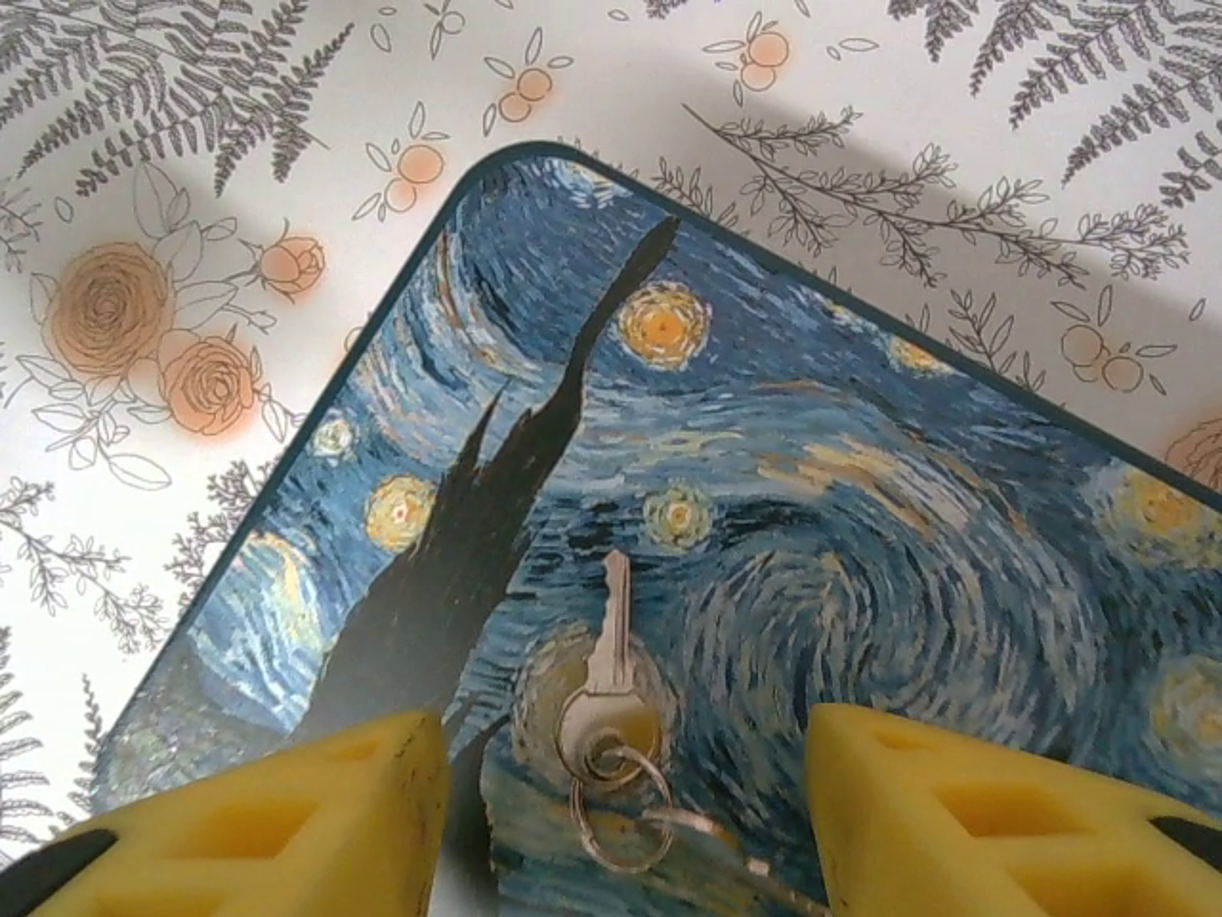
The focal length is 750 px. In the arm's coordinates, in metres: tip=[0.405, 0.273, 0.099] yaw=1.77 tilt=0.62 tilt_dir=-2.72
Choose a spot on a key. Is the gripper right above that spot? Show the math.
Key: at (610, 640)
Spot straight below the gripper: (633, 730)
Gap right in the picture ~ -0.003 m
Gap up in the picture ~ 0.012 m
Picture right, in the arm's axes = (cos(yaw), sin(yaw)) = (cos(1.77), sin(1.77)) = (-0.198, 0.980)
Picture up, in the arm's axes = (-sin(yaw), cos(yaw)) = (-0.980, -0.198)
Move = gap right * picture right + gap up * picture up = -0.003 * (-0.198, 0.980) + 0.012 * (-0.980, -0.198) = (-0.011, -0.005) m
New position = tip + move = (0.405, 0.273) + (-0.011, -0.005) = (0.394, 0.268) m
Distance to move = sqrt((-0.011)**2 + (-0.005)**2) = 0.012 m
Lined up (within 0.02 m)? 0.012 < 0.02, so yes
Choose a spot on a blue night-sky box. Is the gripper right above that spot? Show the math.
Blue night-sky box: at (862, 495)
Spot straight below the gripper: (633, 730)
Gap right in the picture ~ 0.032 m
Gap up in the picture ~ 0.030 m
Picture right, in the arm's axes = (cos(yaw), sin(yaw)) = (cos(1.77), sin(1.77)) = (-0.198, 0.980)
Picture up, in the arm's axes = (-sin(yaw), cos(yaw)) = (-0.980, -0.198)
Move = gap right * picture right + gap up * picture up = 0.032 * (-0.198, 0.980) + 0.030 * (-0.980, -0.198) = (-0.036, 0.025) m
New position = tip + move = (0.405, 0.273) + (-0.036, 0.025) = (0.369, 0.298) m
Distance to move = sqrt((-0.036)**2 + 0.025**2) = 0.044 m
Lined up (within 0.02 m)? 0.044 >= 0.02, so no
